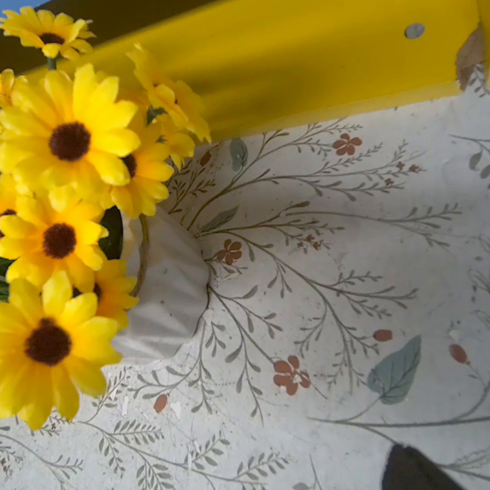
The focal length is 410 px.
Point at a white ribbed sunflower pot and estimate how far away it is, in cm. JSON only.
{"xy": [172, 297], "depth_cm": 21.5}
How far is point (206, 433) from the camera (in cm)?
22.7
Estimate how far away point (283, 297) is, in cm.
23.1
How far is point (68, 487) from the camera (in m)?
0.256
